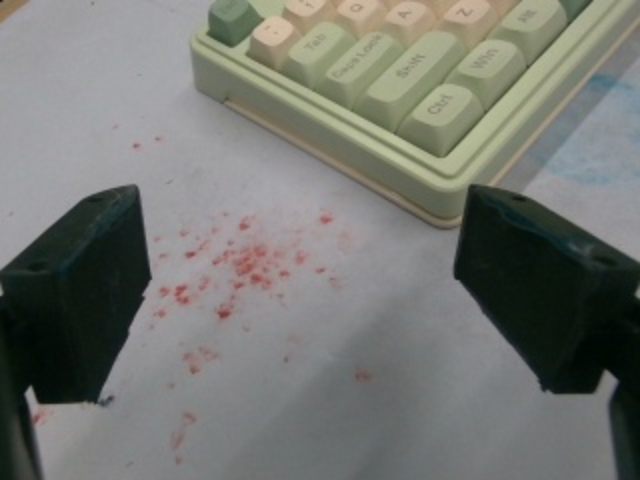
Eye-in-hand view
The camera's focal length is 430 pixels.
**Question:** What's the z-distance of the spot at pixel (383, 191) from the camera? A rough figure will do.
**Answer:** 159 mm

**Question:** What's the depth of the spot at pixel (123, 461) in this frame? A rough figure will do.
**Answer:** 132 mm

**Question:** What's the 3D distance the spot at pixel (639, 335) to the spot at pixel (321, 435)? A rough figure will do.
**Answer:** 83 mm

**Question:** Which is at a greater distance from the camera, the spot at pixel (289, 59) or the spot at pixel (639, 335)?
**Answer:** the spot at pixel (289, 59)

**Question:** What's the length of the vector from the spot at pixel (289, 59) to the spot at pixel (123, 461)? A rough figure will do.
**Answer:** 151 mm

